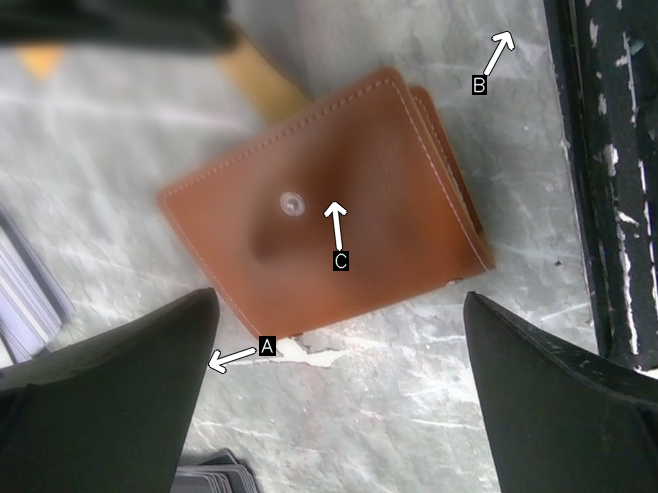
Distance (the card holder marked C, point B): 3 inches
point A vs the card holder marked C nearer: the card holder marked C
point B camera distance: 6 inches
